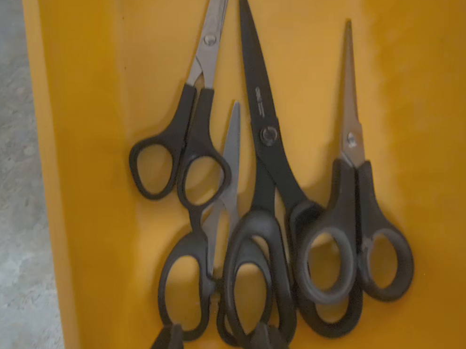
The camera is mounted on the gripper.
The distance from the fingertips to the grey-bladed scissors at [197, 244] is seven centimetres.
